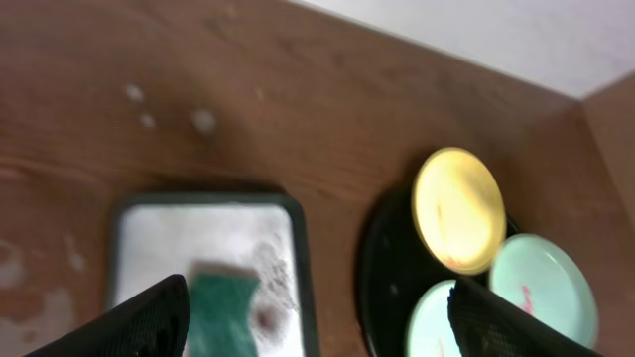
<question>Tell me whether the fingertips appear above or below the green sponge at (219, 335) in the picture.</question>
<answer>The fingertips appear above the green sponge at (219, 335) in the picture.</answer>
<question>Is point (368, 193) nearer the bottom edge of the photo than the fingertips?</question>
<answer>No.</answer>
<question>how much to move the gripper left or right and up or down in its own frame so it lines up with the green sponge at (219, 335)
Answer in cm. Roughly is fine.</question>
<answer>It's 9 cm to the left and 19 cm down.</answer>
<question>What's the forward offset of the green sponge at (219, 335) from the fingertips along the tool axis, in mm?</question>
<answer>Approximately 129 mm.</answer>
